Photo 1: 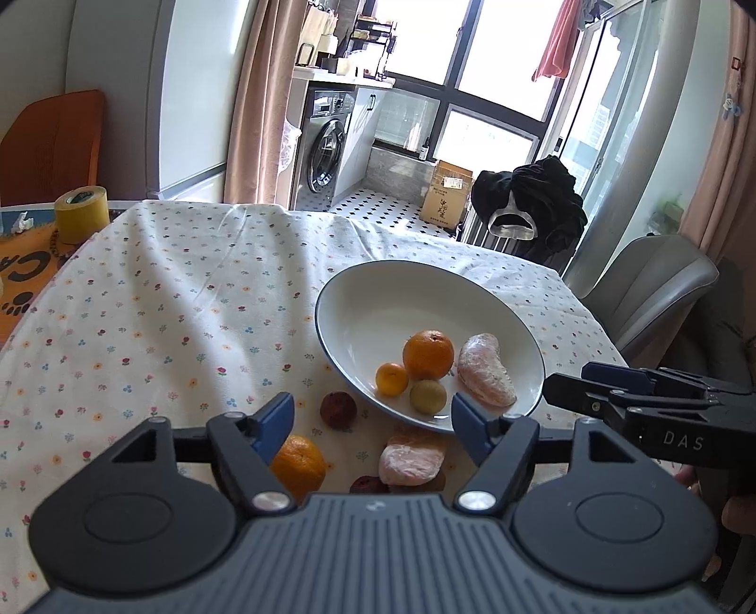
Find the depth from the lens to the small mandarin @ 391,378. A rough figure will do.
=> 10 inches.
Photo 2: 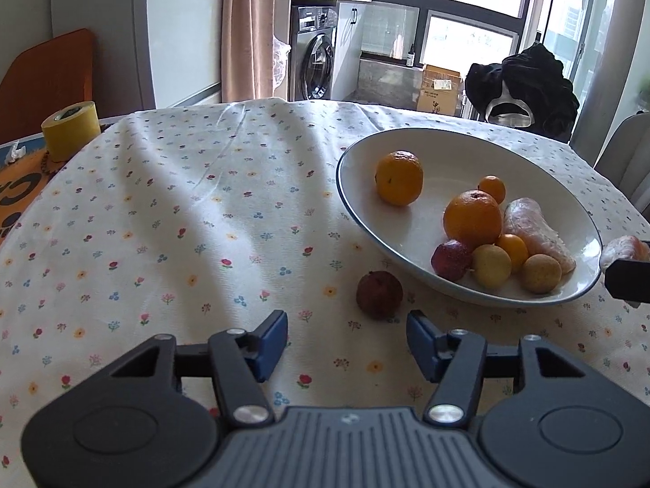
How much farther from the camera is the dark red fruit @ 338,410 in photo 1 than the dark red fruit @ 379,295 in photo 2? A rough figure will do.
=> 2 inches.
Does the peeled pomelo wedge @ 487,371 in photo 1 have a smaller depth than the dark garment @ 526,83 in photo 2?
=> Yep.
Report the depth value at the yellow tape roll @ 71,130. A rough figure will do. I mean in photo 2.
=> 11 inches.
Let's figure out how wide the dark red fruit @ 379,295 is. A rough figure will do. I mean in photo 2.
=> 1 inch.
